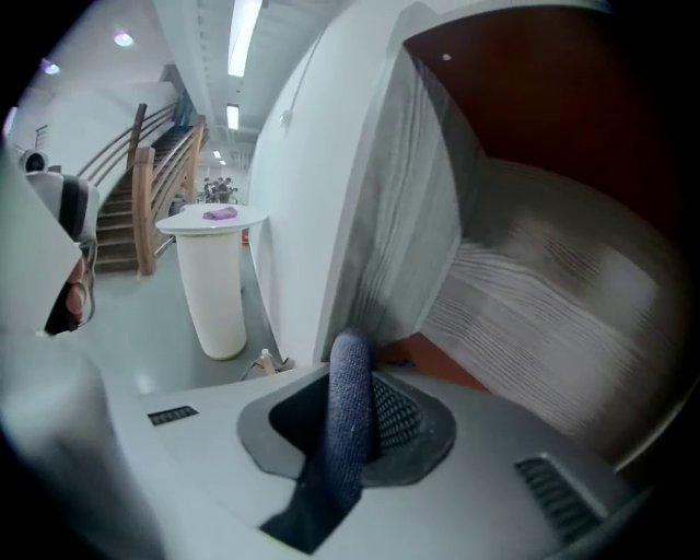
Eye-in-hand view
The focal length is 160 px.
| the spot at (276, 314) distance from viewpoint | 88.7 cm |
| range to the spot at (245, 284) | 143.4 cm |
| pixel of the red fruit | not visible |
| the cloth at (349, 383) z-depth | 8.0 cm |
